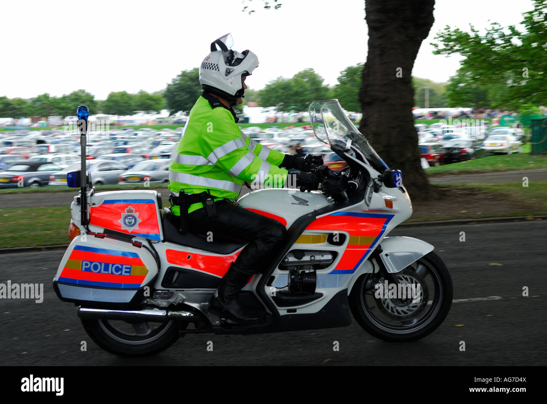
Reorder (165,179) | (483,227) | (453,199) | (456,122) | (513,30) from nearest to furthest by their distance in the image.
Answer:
(483,227), (453,199), (513,30), (165,179), (456,122)

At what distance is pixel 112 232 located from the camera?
14.1 feet

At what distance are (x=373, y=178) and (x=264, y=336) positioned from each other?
1.63m

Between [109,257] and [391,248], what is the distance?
212cm

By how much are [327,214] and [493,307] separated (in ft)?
6.90

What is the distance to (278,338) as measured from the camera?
480 cm

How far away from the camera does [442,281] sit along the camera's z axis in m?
4.55

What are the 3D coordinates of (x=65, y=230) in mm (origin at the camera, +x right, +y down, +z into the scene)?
(-3870, 528, 10820)

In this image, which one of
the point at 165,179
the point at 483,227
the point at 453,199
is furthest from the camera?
the point at 165,179

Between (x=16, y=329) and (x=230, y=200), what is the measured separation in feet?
8.09

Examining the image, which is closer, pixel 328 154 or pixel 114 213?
pixel 114 213

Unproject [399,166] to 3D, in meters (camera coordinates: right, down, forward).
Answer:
(2.67, -0.76, 12.36)

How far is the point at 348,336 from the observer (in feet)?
15.6

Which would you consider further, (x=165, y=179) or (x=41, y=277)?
(x=165, y=179)

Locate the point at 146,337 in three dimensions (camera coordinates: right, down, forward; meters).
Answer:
(-0.98, 1.05, 4.50)

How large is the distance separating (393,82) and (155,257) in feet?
29.9

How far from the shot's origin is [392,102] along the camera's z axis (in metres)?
12.2

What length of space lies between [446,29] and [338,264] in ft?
62.7

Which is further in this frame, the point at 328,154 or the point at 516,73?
the point at 328,154

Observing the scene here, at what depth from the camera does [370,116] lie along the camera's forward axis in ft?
40.9

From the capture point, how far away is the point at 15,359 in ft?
14.8

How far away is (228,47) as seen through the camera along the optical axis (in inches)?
173

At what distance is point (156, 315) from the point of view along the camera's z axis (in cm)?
422
